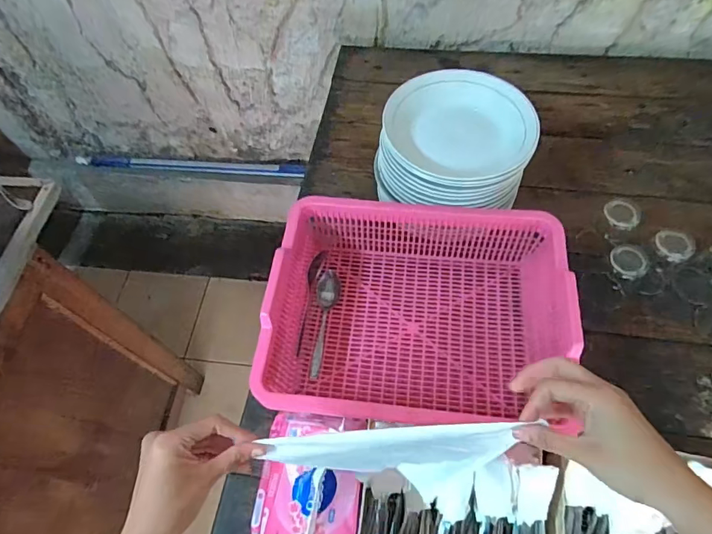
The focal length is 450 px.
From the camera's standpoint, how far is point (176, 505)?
33.4 centimetres

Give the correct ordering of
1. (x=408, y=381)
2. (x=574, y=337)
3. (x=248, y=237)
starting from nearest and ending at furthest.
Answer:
(x=574, y=337) < (x=408, y=381) < (x=248, y=237)

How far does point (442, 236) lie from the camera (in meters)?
0.725

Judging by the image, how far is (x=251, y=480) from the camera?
59.2 cm

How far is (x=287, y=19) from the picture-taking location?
1.059 metres

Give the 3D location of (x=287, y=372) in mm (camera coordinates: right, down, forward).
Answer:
(-96, 147, 627)

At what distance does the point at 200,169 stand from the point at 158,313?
20.33 inches

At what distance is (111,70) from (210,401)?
3.255ft

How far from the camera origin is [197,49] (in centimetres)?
116.5

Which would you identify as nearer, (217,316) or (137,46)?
(137,46)

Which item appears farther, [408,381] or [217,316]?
[217,316]

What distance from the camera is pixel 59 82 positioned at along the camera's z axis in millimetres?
1334

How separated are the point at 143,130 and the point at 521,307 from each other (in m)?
1.337

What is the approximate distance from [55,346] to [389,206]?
2.089ft

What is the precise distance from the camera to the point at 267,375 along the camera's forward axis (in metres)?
0.566

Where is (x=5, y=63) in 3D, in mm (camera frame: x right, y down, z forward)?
(-1004, -583, 1288)

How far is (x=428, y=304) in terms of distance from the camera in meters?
0.693

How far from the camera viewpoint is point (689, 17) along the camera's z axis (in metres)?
0.902

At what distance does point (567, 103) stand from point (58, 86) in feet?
4.633

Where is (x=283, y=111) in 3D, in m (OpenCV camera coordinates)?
(-0.212, -0.458, 1.321)

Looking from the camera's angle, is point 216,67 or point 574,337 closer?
point 574,337

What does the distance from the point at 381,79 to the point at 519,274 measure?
54.2 cm

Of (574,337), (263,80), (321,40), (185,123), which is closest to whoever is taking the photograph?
(574,337)
